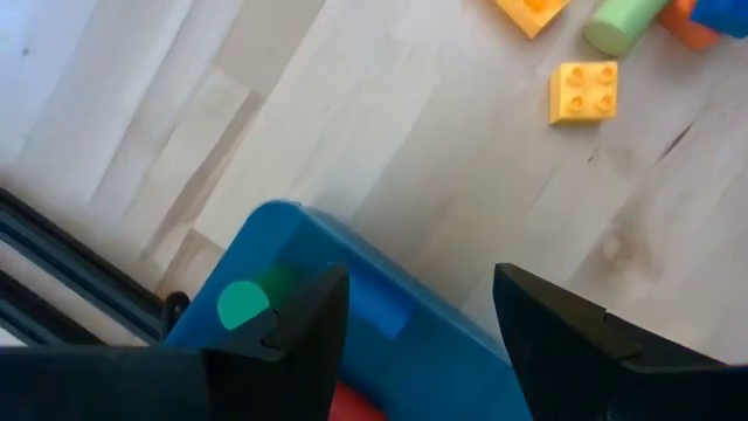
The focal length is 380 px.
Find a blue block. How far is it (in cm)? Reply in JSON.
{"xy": [720, 19], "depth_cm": 19.7}
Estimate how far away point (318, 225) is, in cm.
20.3
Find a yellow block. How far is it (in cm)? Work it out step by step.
Location: (582, 81)
Opposite edges: (583, 63), (583, 121)
Apparent span = 121 - 63 = 58 px
Real span ~ 3.3 cm
Depth = focal length * real span / apparent span = 380 * 3.3 / 58 = 21.6 cm
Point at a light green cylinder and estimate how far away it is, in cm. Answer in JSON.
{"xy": [622, 18], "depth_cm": 20.8}
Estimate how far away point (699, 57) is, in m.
0.232
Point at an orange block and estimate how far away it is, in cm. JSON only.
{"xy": [697, 36], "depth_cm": 22.2}
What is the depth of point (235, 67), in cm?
26.0
